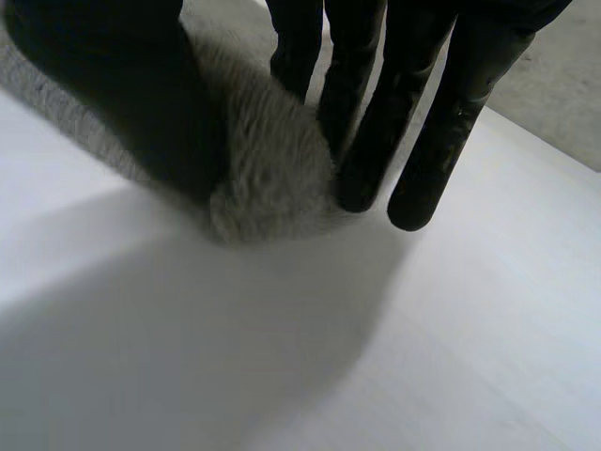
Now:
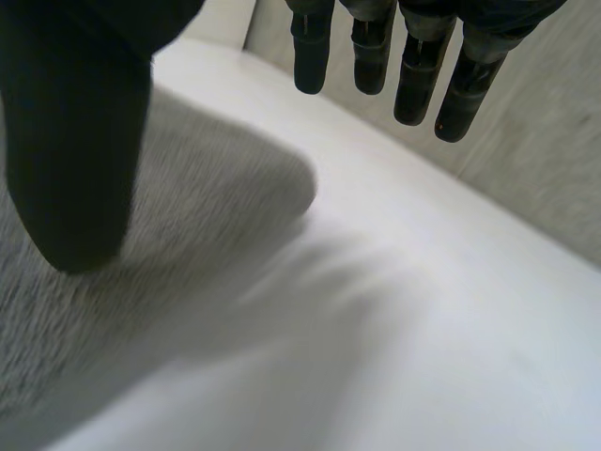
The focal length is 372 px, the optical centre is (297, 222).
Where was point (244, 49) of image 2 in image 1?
out of view
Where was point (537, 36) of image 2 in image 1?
out of view
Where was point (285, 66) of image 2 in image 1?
out of view
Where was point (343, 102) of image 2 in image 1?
out of view
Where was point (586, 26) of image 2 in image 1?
out of view
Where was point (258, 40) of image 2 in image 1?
out of view
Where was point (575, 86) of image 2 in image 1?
out of view
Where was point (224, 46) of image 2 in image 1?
out of view
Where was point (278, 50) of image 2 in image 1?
out of view
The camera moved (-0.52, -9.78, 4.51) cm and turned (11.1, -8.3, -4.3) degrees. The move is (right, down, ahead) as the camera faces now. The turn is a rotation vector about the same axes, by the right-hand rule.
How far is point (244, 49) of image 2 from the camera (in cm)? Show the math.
Match in image 1: out of view, so can't triangulate
Depth by eye ≈ 85.5 cm
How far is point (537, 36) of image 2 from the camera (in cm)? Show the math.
Match in image 1: out of view, so can't triangulate
Depth by eye ≈ 49.0 cm
